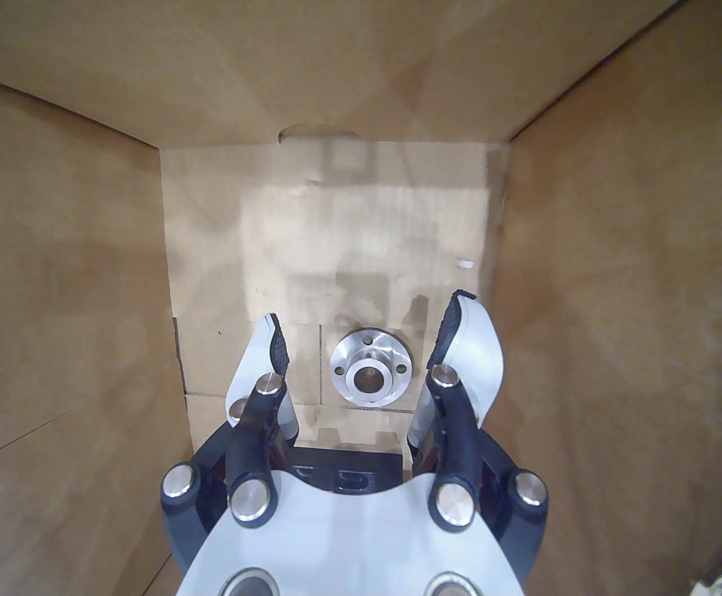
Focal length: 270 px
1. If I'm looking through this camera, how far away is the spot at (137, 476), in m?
0.175 m
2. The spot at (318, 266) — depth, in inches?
7.2 in
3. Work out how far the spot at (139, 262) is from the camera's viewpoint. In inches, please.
6.7 in
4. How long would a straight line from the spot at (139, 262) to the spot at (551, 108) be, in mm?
239 mm
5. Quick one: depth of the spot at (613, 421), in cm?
7.5 cm
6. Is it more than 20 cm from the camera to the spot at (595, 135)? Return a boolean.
False
